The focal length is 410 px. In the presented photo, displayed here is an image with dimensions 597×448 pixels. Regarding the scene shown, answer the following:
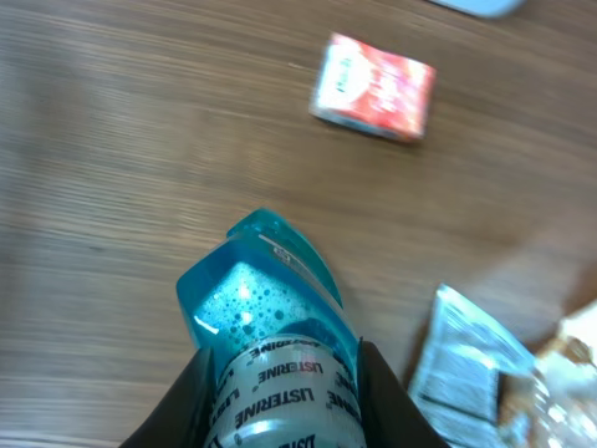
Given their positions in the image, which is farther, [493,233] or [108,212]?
[493,233]

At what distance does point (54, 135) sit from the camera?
0.821 feet

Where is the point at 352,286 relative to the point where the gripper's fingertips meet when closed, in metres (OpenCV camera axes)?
(0.042, 0.011, 0.198)

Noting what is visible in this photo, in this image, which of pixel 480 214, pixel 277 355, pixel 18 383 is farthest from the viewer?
pixel 480 214

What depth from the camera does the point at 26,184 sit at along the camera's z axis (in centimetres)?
24.5

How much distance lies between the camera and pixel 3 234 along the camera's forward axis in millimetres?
240

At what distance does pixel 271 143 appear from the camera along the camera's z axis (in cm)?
28.4

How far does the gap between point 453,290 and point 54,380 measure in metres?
0.281

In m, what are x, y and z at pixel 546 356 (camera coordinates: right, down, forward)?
(0.194, 0.104, 0.317)

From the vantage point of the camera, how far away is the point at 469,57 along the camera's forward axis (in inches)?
12.86

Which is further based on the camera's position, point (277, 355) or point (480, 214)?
point (480, 214)

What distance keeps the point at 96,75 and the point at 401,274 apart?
25.2 cm

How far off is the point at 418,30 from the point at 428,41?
0.038 feet

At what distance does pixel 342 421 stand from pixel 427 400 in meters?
0.248

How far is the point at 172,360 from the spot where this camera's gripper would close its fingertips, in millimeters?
192

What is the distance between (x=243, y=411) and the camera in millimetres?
71

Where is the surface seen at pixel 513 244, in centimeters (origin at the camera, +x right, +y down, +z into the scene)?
(17.3, 1.7, 32.8)

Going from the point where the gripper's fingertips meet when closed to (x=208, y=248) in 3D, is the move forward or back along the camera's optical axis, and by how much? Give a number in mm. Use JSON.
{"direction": "forward", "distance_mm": 175}

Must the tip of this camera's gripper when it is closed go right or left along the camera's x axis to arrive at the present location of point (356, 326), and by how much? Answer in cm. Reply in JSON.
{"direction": "right", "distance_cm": 4.5}

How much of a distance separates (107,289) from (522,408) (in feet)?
0.965

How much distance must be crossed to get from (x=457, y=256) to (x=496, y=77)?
15.2 cm

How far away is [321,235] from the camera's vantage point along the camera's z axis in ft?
0.949

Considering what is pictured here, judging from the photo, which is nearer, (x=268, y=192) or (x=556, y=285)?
(x=268, y=192)

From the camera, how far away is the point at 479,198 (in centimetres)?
32.2

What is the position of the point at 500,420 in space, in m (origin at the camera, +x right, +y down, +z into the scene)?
(0.139, 0.134, 0.277)

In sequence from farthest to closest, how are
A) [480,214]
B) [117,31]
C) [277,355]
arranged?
[480,214] > [117,31] > [277,355]

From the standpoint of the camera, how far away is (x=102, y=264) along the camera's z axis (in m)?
0.253
